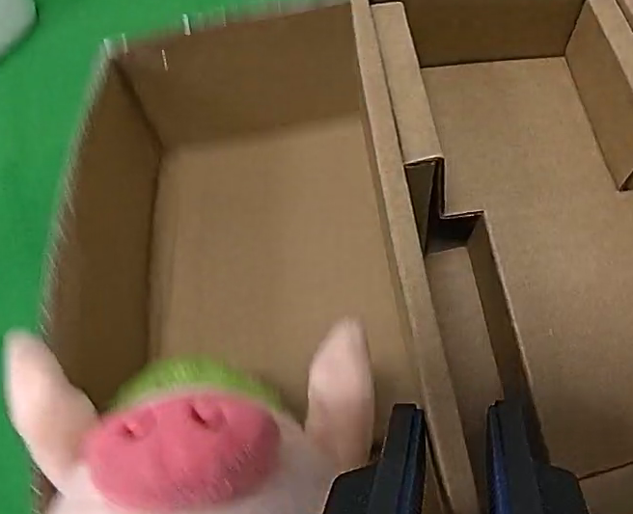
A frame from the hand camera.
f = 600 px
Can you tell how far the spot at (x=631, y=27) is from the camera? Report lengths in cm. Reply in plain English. The distance between the lens and the spot at (x=631, y=27) is 15.4 cm.
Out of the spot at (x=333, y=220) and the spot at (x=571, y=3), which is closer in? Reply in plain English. In this photo, of the spot at (x=333, y=220) and the spot at (x=571, y=3), the one closer to the camera is the spot at (x=571, y=3).
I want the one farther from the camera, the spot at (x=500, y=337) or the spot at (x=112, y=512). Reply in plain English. From the camera's viewpoint, the farther of the spot at (x=500, y=337) and the spot at (x=112, y=512) is the spot at (x=500, y=337).
